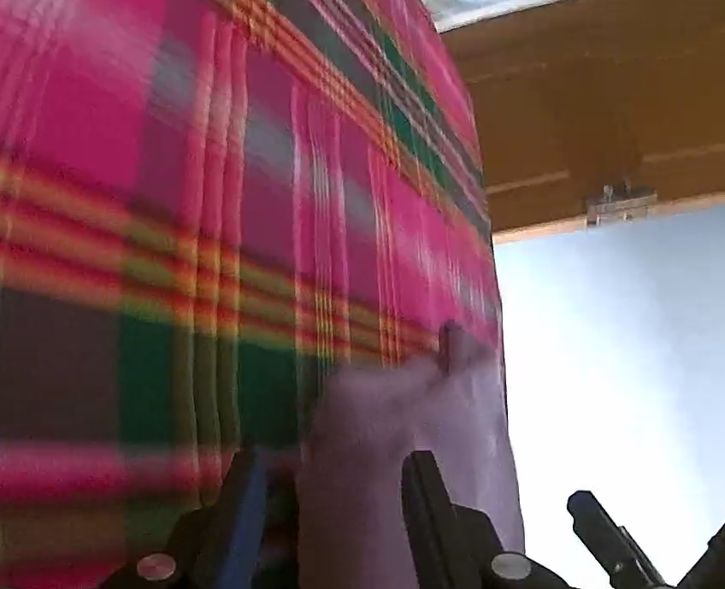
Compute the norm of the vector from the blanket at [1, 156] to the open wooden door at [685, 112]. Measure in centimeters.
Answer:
about 144.4 centimeters
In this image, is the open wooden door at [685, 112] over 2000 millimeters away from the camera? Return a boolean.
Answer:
false
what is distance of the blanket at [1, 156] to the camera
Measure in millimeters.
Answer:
about 100 millimeters
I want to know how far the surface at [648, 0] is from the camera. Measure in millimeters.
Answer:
about 1413 millimeters
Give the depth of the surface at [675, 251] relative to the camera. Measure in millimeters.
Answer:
about 1284 millimeters
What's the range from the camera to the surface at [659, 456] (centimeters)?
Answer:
about 113.0 centimeters
